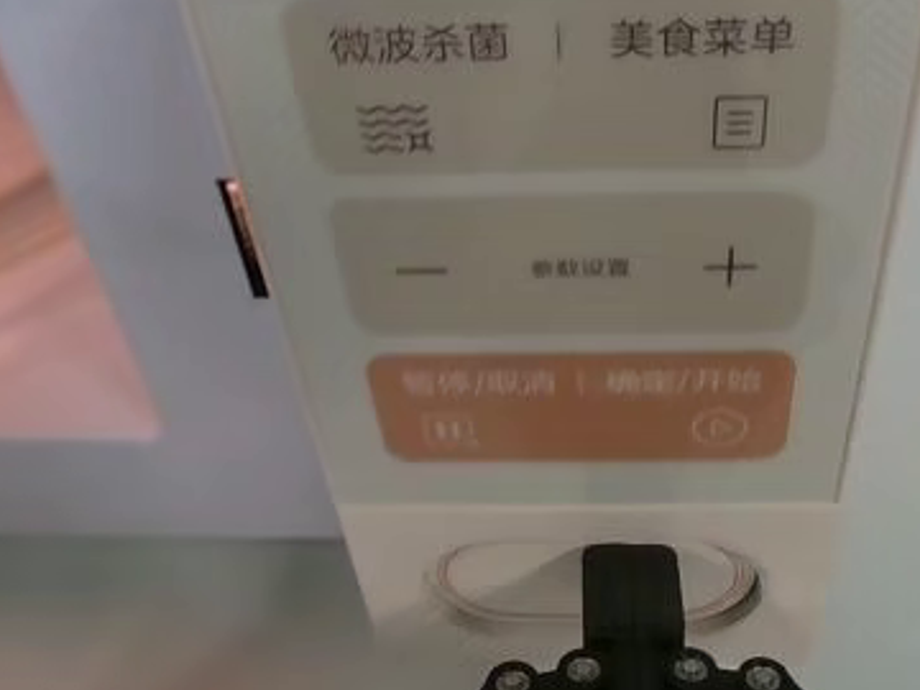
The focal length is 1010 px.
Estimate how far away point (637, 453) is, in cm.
14.9
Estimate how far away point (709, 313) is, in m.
0.131
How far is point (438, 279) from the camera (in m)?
0.129
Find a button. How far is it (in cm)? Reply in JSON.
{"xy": [507, 581], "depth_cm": 17.2}
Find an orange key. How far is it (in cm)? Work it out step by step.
Location: (581, 405)
Edges: (377, 409), (793, 405)
Span in pixels = √((793 - 377)² + (409 - 405)²) = 416 px
Actual span ≈ 5.9 cm
Distance = focal length · actual span / span in pixels = 1010 · 5.9 / 416 = 14.3 cm
